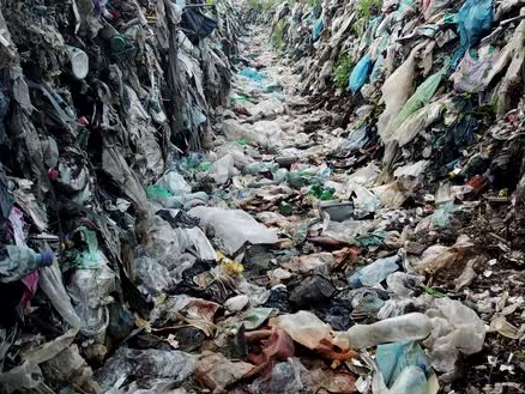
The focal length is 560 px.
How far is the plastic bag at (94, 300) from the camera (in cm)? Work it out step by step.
Edge pixels: (89, 268), (89, 335)
Physical size ≈ 33.0 cm
Size in the image = 335 - 268 = 67 px
Distance = focal length * physical size / size in the image = 560 * 33.0 / 67 = 275.8 cm
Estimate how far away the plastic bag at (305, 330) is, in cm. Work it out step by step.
Edge pixels: (273, 317), (318, 346)
Physical size ≈ 29.7 cm
Size in the image = sqrt((318 - 273)^2 + (346 - 317)^2) = 54 px
Distance = focal length * physical size / size in the image = 560 * 29.7 / 54 = 308.0 cm
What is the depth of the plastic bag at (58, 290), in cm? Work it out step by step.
Edge pixels: (53, 261), (80, 330)
Physical size ≈ 32.8 cm
Size in the image = sqrt((80 - 53)^2 + (330 - 261)^2) = 74 px
Distance = focal length * physical size / size in the image = 560 * 32.8 / 74 = 248.2 cm
